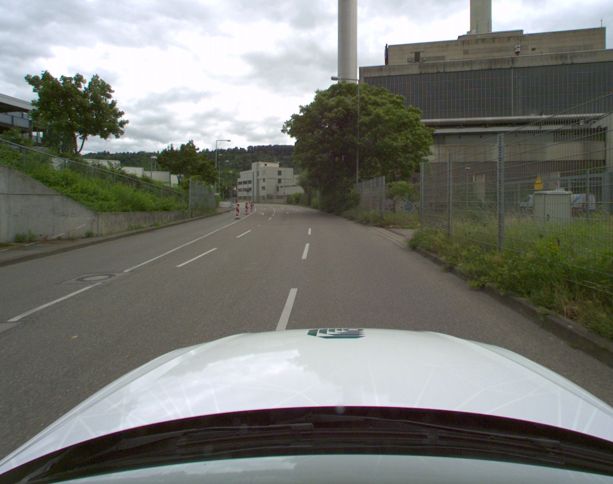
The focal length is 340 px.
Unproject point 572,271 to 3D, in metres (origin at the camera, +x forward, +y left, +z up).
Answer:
(4.18, -3.40, -0.38)

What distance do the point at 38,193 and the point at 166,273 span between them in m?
8.72

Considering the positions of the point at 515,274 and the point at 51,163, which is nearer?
the point at 515,274

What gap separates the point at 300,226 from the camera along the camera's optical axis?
19244 mm

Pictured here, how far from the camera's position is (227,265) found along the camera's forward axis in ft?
28.4

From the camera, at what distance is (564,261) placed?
13.9 feet

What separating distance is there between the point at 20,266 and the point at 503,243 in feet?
37.8

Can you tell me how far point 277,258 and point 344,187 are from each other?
20.0 meters

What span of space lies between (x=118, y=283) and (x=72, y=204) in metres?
8.86

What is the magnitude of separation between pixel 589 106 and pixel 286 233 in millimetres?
13182

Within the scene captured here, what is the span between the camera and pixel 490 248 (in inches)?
252

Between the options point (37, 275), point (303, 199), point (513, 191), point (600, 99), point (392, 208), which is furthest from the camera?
point (303, 199)

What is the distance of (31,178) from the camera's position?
13.3 meters

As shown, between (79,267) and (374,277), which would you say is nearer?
(374,277)

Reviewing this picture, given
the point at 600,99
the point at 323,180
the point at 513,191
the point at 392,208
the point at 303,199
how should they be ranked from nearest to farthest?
the point at 600,99 → the point at 513,191 → the point at 392,208 → the point at 323,180 → the point at 303,199

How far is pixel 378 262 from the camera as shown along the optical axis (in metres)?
8.29

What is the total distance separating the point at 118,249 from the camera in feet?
40.5

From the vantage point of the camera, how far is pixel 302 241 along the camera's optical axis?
41.7 feet

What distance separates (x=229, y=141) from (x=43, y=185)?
149 feet

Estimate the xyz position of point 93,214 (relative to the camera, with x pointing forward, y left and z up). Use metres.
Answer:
(14.54, 8.54, 1.19)

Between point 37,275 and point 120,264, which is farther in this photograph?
point 120,264

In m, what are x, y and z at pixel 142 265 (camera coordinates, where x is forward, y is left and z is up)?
(9.10, 4.07, -0.53)

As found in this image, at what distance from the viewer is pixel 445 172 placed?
8.66 m
